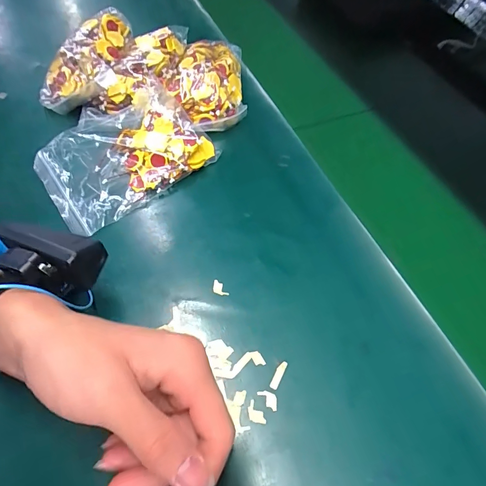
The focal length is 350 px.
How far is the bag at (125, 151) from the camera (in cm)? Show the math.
Endpoints: (49, 196), (185, 113)
Actual span ≈ 16.6 cm
Apparent span = √((185 − 49)² + (196 − 113)²) = 159 px
Distance = focal length × actual span / apparent span = 350 × 16.6 / 159 = 36.5 cm
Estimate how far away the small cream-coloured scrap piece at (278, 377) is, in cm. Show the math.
Endpoints: (284, 361), (272, 389)
Actual span ≈ 2.3 cm
Apparent span = √((284 − 272)² + (389 − 361)²) = 30 px
Distance = focal length × actual span / apparent span = 350 × 2.3 / 30 = 26.8 cm
